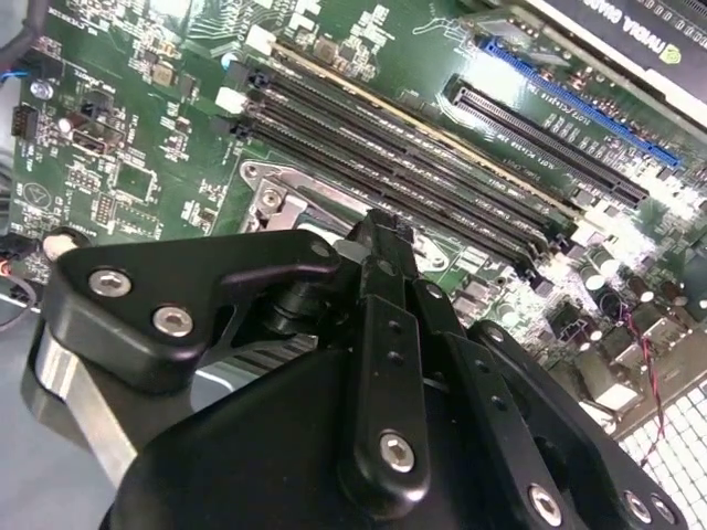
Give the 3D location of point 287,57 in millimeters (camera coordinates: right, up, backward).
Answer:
(-21, 69, -146)

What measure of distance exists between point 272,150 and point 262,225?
3.4 cm

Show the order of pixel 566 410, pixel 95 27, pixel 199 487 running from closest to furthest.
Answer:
1. pixel 199 487
2. pixel 566 410
3. pixel 95 27

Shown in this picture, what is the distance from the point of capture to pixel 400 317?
0.316 feet

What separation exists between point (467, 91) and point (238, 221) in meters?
0.112

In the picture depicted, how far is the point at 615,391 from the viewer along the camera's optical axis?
0.206 metres

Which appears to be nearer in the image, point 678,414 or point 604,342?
point 678,414

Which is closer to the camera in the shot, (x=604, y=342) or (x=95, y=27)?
(x=95, y=27)

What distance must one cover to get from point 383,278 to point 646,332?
6.29 inches

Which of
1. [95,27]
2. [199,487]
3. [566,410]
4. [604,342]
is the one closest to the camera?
[199,487]

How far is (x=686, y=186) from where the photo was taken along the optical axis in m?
0.181

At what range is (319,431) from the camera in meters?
0.069

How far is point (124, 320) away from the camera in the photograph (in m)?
0.065

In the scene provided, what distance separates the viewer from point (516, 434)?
77 mm

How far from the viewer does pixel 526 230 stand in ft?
0.639

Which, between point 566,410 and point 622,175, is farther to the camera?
point 622,175

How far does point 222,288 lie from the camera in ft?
0.274

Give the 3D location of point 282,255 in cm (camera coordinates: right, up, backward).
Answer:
(-1.6, 0.2, -10.0)

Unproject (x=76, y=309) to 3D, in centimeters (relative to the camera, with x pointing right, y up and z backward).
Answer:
(-4.1, -0.7, -6.4)

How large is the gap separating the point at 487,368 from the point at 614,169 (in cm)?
13.3

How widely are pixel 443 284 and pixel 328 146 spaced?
0.086 meters

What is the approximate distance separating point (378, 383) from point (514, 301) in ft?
0.528

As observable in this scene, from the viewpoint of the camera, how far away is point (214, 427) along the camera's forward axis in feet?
0.201
